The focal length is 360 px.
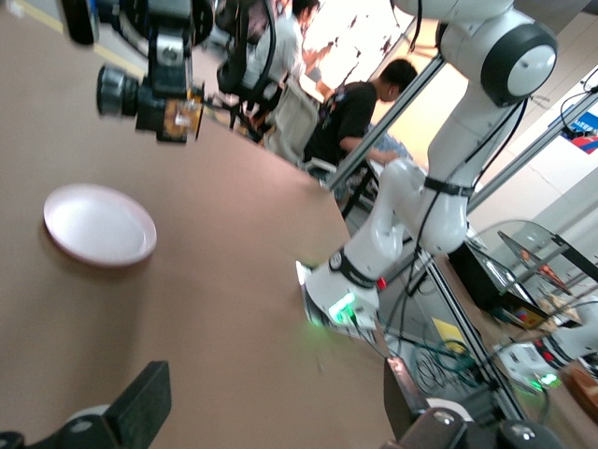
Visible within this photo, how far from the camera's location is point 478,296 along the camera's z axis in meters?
1.611

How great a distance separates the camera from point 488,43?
51.5cm

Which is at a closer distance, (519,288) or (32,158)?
(32,158)

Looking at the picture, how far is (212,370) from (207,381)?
0.021m

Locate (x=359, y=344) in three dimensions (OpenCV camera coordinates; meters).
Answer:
(0.143, 0.289, 0.902)

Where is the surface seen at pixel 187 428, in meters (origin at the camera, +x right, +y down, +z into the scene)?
(-0.163, 0.285, 0.511)

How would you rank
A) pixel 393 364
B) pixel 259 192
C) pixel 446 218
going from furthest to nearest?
pixel 259 192 → pixel 446 218 → pixel 393 364

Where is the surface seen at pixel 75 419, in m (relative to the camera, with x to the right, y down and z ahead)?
(-0.066, 0.056, 0.105)

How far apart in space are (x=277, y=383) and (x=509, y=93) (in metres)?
0.613

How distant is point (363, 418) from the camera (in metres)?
0.731

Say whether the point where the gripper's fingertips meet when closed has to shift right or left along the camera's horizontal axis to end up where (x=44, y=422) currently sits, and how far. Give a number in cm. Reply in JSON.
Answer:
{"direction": "left", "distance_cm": 29.4}

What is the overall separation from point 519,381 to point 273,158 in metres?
1.198

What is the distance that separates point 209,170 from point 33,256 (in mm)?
575

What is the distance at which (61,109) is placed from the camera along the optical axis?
2.799ft

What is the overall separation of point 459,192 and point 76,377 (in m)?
0.699

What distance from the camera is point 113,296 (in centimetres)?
59.1

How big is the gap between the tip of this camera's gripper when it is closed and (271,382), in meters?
0.541

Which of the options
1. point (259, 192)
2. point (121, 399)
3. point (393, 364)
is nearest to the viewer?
point (121, 399)

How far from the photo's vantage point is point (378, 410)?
77.4 centimetres

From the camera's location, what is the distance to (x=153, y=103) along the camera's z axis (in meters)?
0.372

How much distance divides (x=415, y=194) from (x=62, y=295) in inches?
26.29

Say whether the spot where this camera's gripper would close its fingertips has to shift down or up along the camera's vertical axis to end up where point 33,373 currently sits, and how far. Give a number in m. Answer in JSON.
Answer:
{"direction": "down", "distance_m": 0.120}

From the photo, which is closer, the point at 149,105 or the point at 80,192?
the point at 149,105

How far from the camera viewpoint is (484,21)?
0.520 m

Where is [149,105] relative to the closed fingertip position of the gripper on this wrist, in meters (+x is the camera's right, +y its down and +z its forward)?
(-0.148, -0.190, 0.207)

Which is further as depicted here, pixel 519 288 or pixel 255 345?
pixel 519 288

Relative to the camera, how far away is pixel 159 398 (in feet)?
0.460
